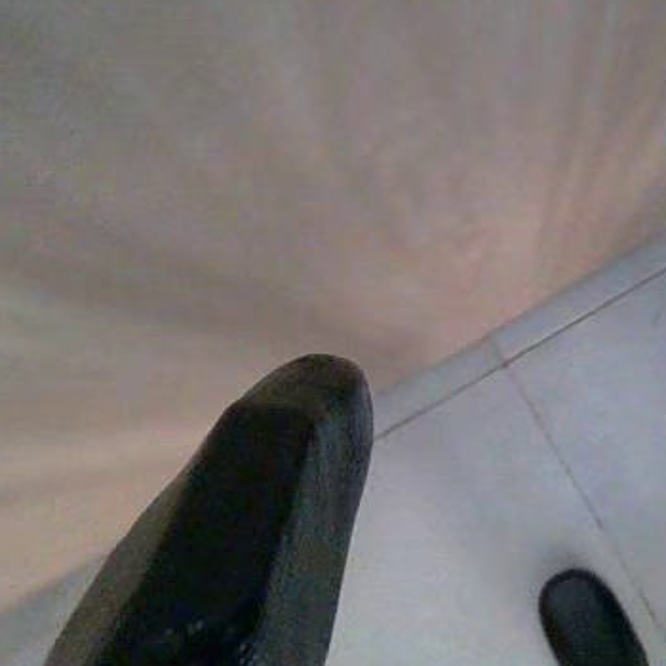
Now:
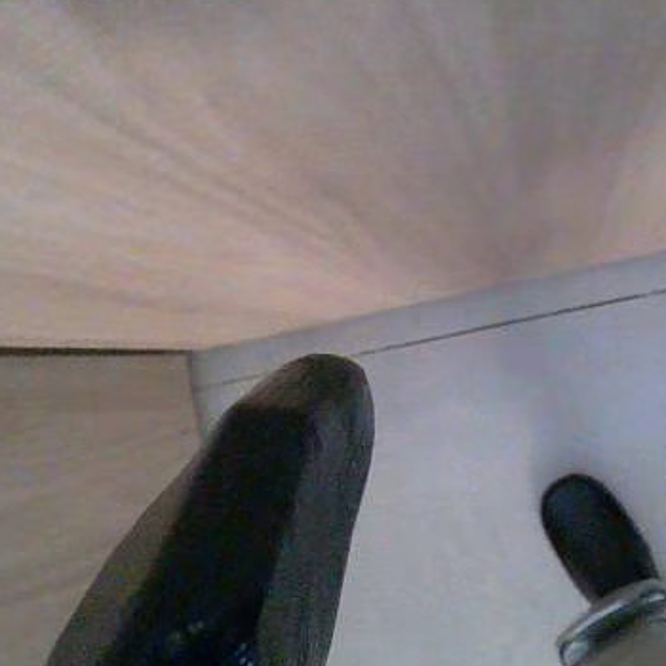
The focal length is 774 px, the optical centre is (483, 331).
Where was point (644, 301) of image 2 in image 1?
hidden
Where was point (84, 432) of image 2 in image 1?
out of view
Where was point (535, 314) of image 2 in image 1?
hidden
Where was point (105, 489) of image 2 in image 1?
out of view
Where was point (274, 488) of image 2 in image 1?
on the gripper
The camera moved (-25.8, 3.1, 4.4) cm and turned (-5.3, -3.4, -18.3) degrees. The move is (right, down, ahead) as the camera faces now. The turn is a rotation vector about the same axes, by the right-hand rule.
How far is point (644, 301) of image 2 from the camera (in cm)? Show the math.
Match in image 1: hidden, so can't triangulate
Estimated depth ≈ 64.8 cm
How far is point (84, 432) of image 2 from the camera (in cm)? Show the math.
Match in image 1: out of view, so can't triangulate
Estimated depth ≈ 49.5 cm
